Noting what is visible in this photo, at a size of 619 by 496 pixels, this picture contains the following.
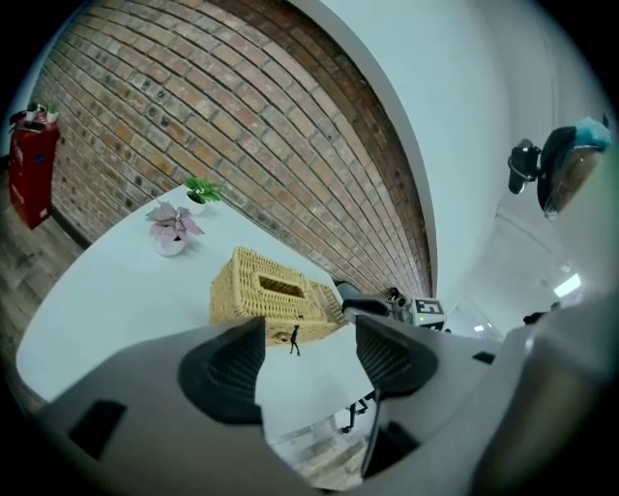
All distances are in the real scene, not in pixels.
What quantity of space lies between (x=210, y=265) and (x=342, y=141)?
1.915 ft

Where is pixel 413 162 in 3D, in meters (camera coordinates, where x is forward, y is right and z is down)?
(0.508, 0.454, -0.368)

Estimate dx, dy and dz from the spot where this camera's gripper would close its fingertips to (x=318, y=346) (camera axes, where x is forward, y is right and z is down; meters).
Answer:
(0.220, 0.015, 0.202)

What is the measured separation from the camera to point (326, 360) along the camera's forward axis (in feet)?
0.999

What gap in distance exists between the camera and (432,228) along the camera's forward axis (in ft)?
2.452

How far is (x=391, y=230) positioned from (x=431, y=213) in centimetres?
25.1

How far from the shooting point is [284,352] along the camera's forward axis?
247 mm

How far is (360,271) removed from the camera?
3.054 ft

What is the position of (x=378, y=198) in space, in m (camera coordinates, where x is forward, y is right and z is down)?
(0.659, 0.338, -0.237)

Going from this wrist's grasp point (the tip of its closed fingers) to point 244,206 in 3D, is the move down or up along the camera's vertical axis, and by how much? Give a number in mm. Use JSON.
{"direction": "up", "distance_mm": 202}

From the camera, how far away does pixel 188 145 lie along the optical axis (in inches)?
13.22

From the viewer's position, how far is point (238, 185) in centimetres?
46.3

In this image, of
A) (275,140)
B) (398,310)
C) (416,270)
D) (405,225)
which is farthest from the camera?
(416,270)

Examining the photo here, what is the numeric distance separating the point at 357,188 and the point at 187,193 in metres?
0.609

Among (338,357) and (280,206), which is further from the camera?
(280,206)

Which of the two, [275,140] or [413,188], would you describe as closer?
[275,140]

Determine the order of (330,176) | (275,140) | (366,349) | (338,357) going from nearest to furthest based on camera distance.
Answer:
(366,349) < (338,357) < (275,140) < (330,176)

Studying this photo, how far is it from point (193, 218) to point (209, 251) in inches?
4.09

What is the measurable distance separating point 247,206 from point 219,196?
4.30 inches

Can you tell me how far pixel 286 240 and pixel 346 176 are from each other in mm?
375

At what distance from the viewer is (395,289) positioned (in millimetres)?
1203

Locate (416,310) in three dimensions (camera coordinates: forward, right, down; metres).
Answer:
(0.216, 0.191, 0.115)

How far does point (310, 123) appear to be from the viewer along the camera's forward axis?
415 millimetres

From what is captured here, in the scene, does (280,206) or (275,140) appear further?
(280,206)

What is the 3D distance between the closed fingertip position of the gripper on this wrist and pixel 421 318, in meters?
0.211

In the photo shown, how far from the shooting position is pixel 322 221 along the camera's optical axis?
643mm

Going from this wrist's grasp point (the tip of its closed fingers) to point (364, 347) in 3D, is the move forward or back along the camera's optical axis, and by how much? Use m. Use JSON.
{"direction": "back", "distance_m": 0.035}
